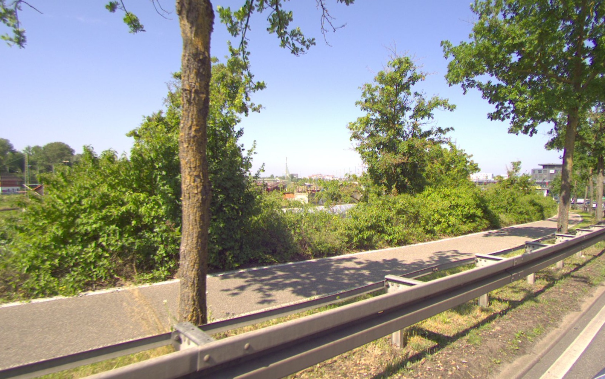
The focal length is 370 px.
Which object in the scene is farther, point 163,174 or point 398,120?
point 398,120

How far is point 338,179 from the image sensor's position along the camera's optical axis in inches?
616

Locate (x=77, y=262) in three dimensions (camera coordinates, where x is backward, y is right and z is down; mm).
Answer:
(-4943, -2998, 934)

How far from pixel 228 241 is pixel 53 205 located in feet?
8.34

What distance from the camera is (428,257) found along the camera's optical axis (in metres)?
8.31

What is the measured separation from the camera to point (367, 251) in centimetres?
862

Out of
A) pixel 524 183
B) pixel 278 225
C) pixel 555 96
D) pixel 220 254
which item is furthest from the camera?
pixel 524 183

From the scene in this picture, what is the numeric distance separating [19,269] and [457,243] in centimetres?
981

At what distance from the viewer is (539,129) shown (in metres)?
19.6

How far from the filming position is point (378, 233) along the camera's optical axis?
32.5 feet

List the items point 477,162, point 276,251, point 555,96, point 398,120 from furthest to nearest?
point 477,162 > point 398,120 > point 555,96 > point 276,251

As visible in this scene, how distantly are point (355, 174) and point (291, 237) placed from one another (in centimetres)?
817

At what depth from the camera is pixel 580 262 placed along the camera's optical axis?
775cm

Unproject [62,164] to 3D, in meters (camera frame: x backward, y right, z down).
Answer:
(-5.98, -3.84, -0.38)

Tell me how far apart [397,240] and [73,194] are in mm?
7619

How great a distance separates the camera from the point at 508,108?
11.7 meters

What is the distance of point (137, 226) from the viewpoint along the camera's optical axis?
6.60 metres

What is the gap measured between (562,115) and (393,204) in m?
13.4

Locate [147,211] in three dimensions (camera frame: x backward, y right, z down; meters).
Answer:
(-5.47, -2.28, 0.31)

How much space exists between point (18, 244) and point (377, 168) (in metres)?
12.9

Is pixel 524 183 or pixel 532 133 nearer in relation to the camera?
pixel 532 133

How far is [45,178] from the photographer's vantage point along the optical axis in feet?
17.2

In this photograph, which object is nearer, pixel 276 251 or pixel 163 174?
pixel 163 174
